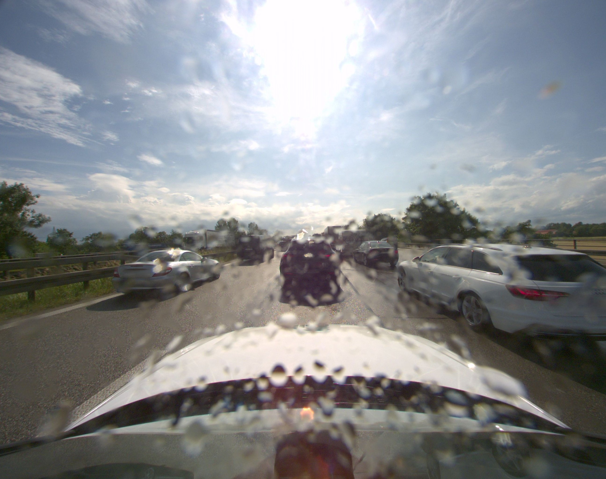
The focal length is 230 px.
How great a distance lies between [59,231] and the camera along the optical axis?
56309 millimetres

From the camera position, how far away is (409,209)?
38.9 metres

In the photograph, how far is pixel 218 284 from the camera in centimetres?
807

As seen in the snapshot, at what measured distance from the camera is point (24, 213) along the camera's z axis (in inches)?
947

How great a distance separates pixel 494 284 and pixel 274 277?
7.33m

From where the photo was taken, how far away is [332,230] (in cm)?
4275

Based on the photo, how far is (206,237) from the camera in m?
38.5

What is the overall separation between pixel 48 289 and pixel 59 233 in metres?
73.0

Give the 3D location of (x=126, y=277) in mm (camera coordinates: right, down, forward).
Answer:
(-4785, 1023, 6011)

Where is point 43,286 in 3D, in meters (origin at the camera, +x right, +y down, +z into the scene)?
(-6.53, 1.18, 5.62)

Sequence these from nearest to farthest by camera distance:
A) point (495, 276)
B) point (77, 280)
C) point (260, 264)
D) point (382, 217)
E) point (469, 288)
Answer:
point (495, 276), point (469, 288), point (77, 280), point (260, 264), point (382, 217)

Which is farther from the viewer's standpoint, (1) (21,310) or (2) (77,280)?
(2) (77,280)

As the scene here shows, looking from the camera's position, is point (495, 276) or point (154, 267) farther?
point (154, 267)

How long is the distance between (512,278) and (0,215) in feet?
122

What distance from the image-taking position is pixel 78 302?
594cm

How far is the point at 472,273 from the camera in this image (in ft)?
12.7

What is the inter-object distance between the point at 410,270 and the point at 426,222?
36.4 m

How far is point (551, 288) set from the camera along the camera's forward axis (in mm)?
2853

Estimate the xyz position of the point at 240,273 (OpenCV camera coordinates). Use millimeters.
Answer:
(-3156, 1670, 10705)

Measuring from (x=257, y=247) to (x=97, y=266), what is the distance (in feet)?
27.8

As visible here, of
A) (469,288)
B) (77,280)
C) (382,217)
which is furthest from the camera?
(382,217)

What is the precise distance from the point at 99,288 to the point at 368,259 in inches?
436

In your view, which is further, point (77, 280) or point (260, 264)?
point (260, 264)
